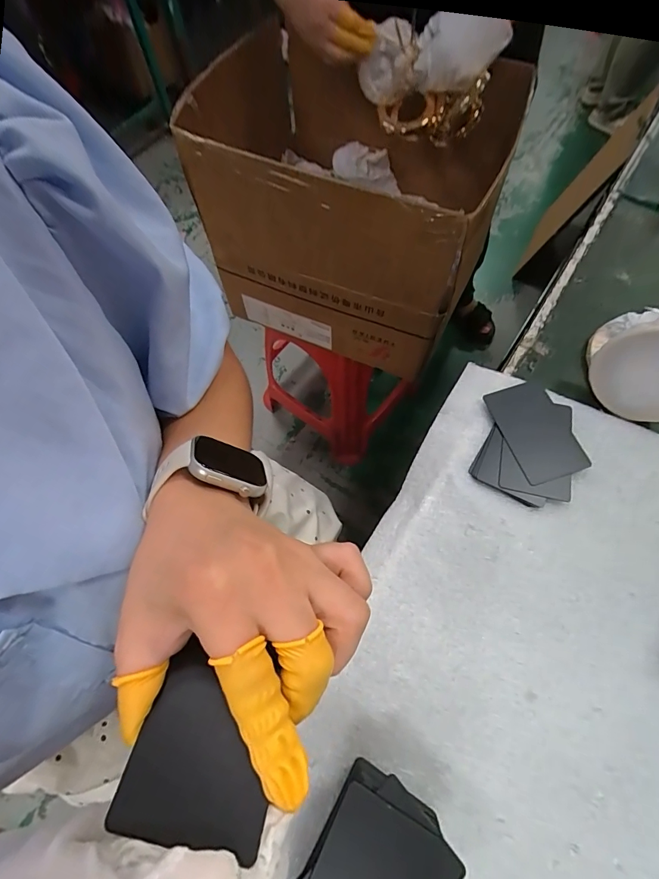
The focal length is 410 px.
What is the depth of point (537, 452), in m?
0.328
